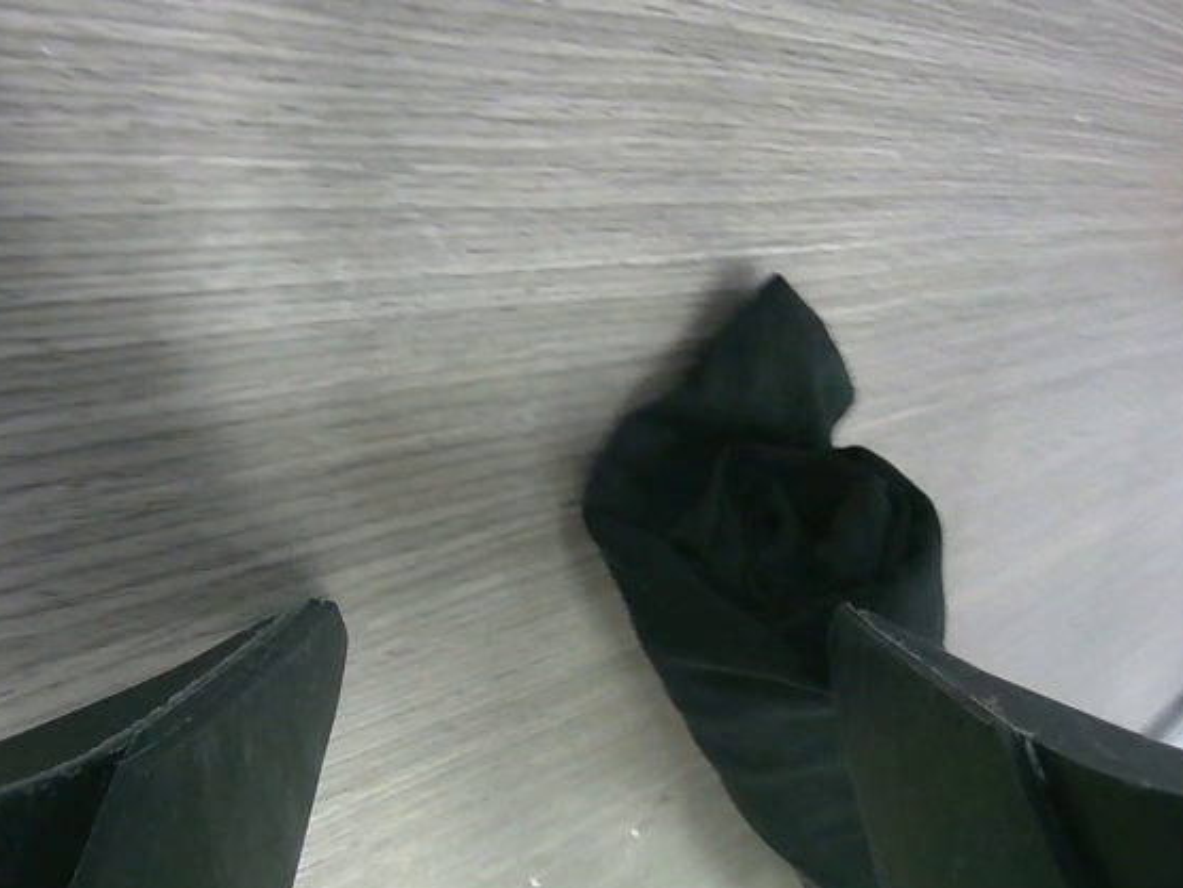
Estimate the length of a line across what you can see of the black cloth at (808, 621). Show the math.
Actual span ≈ 6.7 cm
Endpoints: (675, 702), (939, 542)
Apparent span = √((939 - 675)² + (702 - 542)²) = 309 px
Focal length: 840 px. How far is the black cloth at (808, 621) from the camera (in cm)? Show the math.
Distance from the camera = focal length × actual span / apparent span = 840 × 6.7 / 309 = 18.2 cm
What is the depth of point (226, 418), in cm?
13.3
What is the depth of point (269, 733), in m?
0.11
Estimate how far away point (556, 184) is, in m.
0.16
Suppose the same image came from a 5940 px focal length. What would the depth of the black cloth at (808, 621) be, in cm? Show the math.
Distance from the camera = focal length × actual span / apparent span = 5940 × 6.7 / 309 = 128.8 cm
